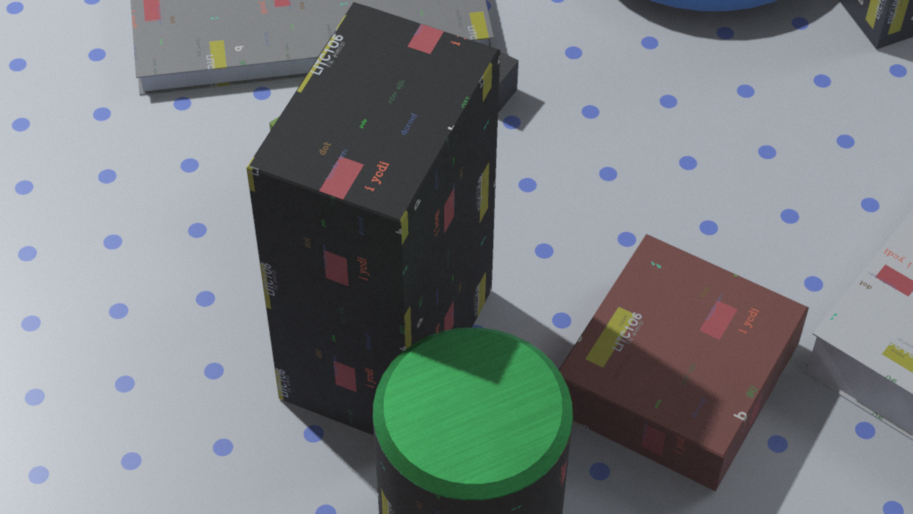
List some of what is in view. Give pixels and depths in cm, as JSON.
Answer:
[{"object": "box", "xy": [681, 360], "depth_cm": 78.9}]

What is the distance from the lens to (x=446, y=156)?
69.2 cm

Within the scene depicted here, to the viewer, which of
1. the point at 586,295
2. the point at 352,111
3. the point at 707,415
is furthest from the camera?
the point at 586,295

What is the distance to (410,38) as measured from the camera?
2.347 ft

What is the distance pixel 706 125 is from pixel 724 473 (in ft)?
0.64

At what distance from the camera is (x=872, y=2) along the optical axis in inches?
36.21

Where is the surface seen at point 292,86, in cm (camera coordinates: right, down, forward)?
(-8.2, -8.5, 91.7)

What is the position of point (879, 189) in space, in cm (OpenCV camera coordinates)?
(20.1, -3.2, 88.1)

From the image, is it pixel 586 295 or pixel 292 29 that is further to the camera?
pixel 292 29

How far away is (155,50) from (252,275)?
0.14m

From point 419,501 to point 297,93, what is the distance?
160mm

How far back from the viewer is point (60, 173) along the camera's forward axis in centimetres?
88.5

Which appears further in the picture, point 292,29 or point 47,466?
point 292,29

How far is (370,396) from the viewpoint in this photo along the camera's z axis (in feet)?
2.54

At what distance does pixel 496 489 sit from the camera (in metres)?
0.66

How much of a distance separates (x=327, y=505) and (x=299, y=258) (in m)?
0.12

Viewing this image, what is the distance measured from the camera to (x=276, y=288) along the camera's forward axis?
0.74 m

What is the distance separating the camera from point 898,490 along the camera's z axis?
0.79m
